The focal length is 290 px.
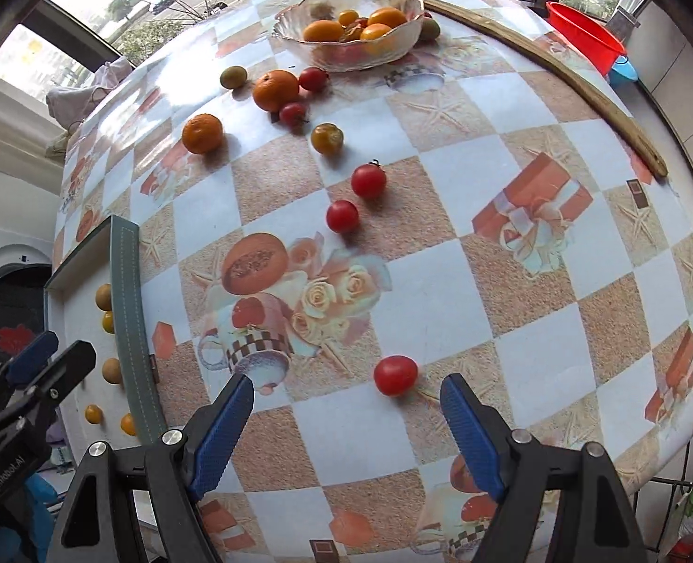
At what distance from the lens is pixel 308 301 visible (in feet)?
0.58

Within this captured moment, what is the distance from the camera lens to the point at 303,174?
0.631 ft

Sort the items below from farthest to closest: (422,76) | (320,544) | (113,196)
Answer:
(113,196), (422,76), (320,544)

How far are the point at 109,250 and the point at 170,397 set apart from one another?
0.17 metres

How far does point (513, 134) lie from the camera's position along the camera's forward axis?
0.543 ft

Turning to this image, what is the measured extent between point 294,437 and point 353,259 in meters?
0.12

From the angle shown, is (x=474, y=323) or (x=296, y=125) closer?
(x=474, y=323)

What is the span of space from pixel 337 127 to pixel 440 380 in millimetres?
174

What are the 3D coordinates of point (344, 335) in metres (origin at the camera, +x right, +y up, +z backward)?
(-0.001, -0.032, -0.169)

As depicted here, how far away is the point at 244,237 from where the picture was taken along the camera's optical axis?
0.19 meters

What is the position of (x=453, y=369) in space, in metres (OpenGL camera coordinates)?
(0.062, -0.050, -0.153)

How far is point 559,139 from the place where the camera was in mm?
157

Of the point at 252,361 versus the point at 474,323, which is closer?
the point at 474,323

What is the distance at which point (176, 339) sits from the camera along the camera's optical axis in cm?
19.5

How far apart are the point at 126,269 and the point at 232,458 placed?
18.2 cm

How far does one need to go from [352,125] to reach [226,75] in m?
0.15

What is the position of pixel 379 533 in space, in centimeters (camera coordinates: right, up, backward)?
(2.2, -16.9, -13.8)

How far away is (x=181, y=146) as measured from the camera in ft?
0.75

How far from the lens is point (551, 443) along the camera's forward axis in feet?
0.42

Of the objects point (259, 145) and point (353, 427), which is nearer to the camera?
point (353, 427)

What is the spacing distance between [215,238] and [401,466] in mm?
204

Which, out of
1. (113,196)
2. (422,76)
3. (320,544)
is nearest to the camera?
(320,544)

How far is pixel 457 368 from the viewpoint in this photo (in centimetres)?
15.2
